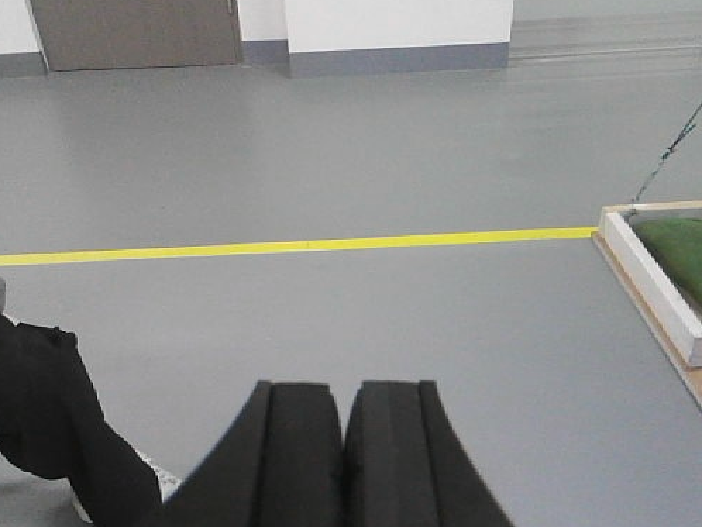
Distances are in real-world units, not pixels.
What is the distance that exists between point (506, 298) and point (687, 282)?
38.7cm

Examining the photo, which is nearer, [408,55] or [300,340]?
[300,340]

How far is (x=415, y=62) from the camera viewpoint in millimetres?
3036

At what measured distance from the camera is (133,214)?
2082 millimetres

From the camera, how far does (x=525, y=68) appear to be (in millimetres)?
2991

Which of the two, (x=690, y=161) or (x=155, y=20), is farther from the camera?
(x=155, y=20)

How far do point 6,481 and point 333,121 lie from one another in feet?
5.654

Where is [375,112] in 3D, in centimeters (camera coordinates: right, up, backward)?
(9.4, 58.2, -266.9)

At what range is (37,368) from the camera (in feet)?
2.556

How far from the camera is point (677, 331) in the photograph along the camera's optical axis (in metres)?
1.411

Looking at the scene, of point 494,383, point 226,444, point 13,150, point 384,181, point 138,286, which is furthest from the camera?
point 13,150

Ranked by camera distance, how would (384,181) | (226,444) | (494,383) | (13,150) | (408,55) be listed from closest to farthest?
(226,444) < (494,383) < (384,181) < (13,150) < (408,55)

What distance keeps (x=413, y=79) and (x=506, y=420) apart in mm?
1972

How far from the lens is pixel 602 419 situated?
1304 millimetres

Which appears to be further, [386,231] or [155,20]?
[155,20]

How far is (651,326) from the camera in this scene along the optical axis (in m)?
1.511

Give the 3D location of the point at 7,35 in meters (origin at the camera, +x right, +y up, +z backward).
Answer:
(-1.577, 1.048, -3.208)

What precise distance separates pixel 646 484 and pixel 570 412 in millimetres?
185

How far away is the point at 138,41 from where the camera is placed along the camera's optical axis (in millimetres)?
3235

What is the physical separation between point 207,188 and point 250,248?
0.414m

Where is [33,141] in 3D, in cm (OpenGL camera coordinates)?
(-118.9, 45.7, -261.5)

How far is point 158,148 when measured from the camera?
2.494m

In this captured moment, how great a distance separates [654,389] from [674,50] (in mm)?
2231
